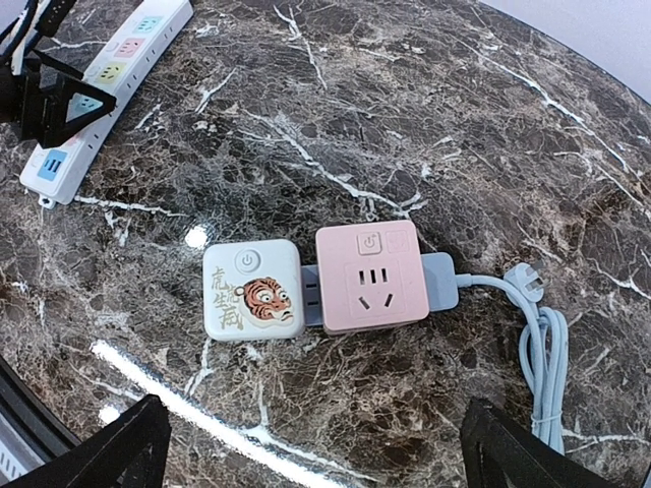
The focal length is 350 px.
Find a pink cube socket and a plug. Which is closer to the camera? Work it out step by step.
Pink cube socket: at (371, 277), depth ≈ 19.1 cm
Plug: at (523, 277), depth ≈ 25.0 cm
Comparison: 19.1 < 25.0
Closer: pink cube socket
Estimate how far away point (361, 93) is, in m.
0.331
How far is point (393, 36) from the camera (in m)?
0.357
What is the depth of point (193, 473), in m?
0.235
